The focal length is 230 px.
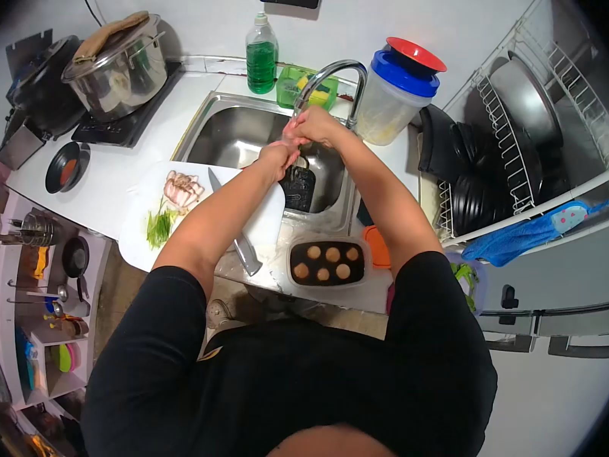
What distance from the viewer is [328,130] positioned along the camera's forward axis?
36.8cm

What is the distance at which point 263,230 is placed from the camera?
0.494 meters

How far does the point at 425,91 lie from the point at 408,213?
1.074 feet

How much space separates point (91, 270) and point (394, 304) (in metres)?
1.637

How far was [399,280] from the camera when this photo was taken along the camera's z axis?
0.298 m

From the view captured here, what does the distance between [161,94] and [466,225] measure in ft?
2.950

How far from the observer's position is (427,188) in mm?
586

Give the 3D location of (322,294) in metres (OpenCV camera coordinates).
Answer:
(0.038, 0.133, 0.456)

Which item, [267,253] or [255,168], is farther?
[267,253]

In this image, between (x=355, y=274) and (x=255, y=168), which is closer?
(x=255, y=168)

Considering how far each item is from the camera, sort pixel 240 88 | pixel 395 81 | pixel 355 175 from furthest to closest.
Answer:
1. pixel 240 88
2. pixel 395 81
3. pixel 355 175

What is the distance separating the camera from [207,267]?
0.276 metres

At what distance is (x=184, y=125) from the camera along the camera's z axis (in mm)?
529

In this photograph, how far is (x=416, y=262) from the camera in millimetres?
292

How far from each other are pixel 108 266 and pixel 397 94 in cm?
178.5

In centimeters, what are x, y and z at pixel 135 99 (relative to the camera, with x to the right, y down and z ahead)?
(-46.2, -36.3, 44.3)

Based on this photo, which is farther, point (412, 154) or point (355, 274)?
point (412, 154)

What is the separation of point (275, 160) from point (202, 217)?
190 mm

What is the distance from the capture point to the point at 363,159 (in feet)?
1.145

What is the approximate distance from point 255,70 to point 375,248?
552mm

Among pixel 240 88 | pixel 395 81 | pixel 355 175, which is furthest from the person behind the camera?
pixel 240 88

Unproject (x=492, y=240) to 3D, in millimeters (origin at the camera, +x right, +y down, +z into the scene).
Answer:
(388, 24, 365)

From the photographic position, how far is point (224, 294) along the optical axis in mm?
1262
